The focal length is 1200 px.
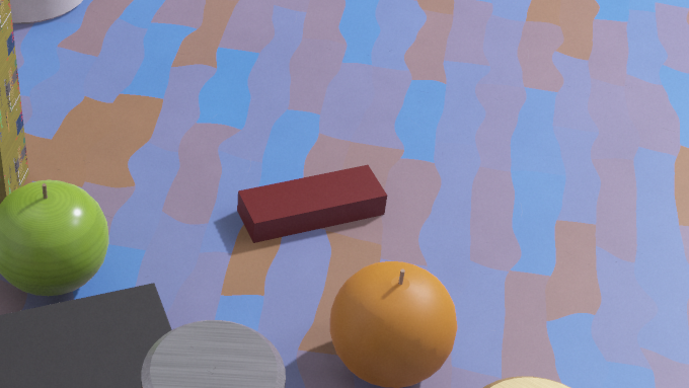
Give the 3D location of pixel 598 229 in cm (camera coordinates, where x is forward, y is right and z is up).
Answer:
(82.3, 17.4, -2.4)

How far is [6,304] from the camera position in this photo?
2.369ft

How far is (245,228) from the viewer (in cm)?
79.1

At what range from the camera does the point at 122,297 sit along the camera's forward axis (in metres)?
0.703

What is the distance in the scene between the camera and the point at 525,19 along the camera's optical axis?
1.011 metres

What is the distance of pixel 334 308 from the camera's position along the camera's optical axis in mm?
684

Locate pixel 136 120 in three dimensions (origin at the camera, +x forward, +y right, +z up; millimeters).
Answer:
(864, -151, 54)

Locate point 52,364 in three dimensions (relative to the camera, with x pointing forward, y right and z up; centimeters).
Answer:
(66.1, -16.2, -9.5)

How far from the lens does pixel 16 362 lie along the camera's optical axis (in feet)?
2.166

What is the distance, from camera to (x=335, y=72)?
93.0 cm

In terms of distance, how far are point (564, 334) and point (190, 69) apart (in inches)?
14.03

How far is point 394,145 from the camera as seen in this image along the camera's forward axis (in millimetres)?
870

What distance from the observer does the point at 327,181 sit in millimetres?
806
